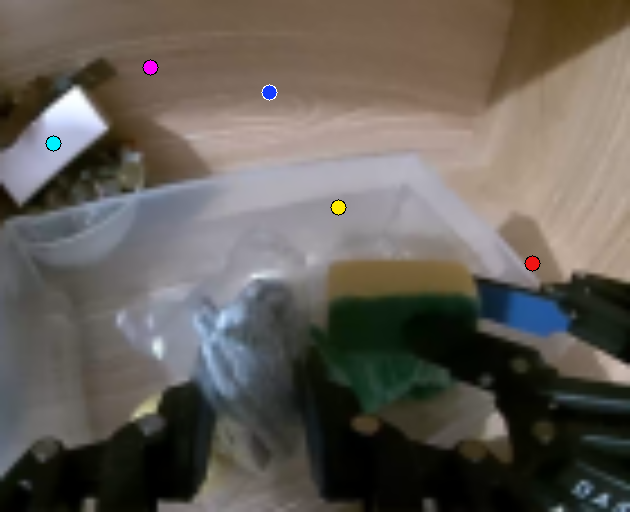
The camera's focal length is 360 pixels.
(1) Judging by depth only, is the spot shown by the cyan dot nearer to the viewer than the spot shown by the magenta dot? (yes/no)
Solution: yes
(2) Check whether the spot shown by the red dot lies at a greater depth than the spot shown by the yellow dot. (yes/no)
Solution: yes
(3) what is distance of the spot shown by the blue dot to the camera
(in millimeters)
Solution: Approximately 275 millimeters.
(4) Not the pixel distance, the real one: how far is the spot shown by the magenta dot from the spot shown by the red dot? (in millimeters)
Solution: Approximately 375 millimeters.
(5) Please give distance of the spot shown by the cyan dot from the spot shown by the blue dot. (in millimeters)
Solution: Roughly 180 millimeters.
